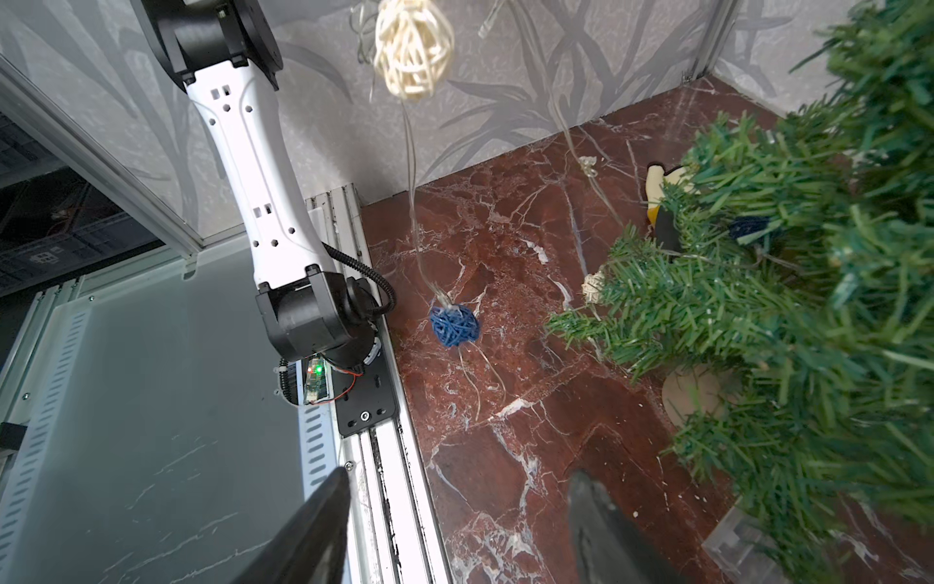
The forward offset of the blue ball at (455, 325) from the gripper's fingertips along the tool axis is 29.9 centimetres.
